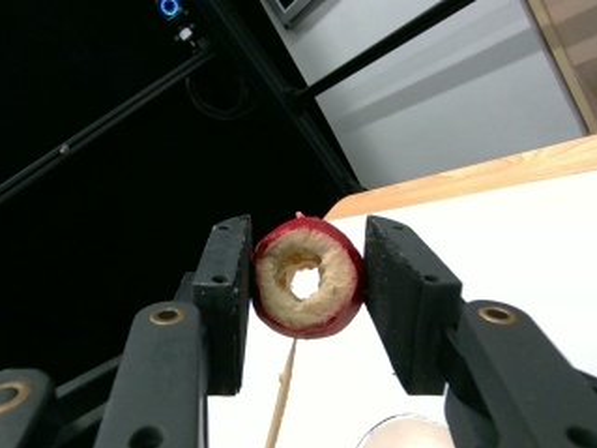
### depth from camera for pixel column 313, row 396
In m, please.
0.318 meters.

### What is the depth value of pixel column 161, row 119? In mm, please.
1348 millimeters.

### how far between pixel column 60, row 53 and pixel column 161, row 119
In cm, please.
34.3 centimeters.

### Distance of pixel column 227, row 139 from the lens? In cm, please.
149.0 centimeters.

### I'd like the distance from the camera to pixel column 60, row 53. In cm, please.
115.9 centimeters.

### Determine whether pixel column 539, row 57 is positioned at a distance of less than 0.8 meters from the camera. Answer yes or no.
No.

